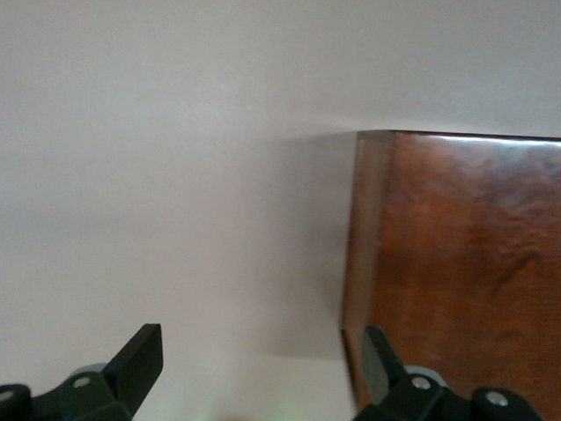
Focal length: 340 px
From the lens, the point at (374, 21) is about 50 centimetres away.
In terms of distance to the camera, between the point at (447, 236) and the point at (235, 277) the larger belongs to the point at (235, 277).
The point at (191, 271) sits 60 centimetres from the camera.
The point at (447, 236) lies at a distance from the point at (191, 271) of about 43 centimetres.
